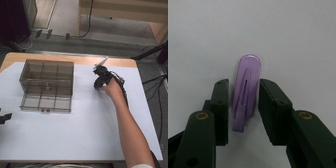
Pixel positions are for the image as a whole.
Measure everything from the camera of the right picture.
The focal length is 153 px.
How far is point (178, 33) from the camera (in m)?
0.112
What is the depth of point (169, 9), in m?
0.112
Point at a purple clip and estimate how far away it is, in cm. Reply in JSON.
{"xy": [246, 93], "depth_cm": 10.1}
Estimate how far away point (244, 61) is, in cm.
10.7
